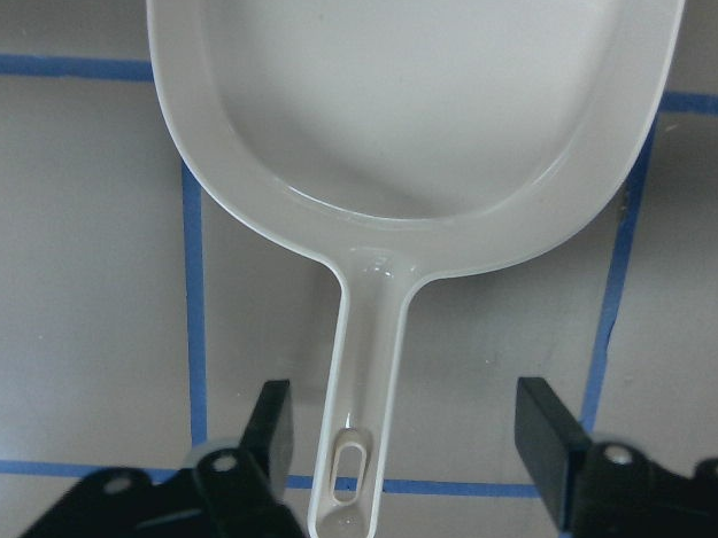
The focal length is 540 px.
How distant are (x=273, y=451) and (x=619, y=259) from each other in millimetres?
246

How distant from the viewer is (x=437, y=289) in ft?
1.01

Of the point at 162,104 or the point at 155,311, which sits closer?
the point at 162,104

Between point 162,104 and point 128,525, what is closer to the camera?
point 128,525

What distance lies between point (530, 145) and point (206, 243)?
0.18 metres

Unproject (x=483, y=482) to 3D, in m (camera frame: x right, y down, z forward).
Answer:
(0.079, 0.136, 0.341)

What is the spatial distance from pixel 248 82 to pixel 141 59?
5.6cm

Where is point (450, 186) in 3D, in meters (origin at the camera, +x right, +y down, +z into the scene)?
(0.049, -0.044, 0.286)

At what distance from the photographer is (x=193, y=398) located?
326mm

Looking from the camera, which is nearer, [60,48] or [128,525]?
[128,525]

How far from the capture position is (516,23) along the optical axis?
263 mm

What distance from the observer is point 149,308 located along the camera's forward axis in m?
0.31

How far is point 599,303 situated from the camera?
30.9 cm

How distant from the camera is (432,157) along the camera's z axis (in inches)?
11.09

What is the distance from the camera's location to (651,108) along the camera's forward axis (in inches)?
9.32

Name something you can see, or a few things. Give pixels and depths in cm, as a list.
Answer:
- pan (415, 96): 27.3 cm

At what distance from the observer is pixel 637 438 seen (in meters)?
0.33

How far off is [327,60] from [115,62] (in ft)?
0.35
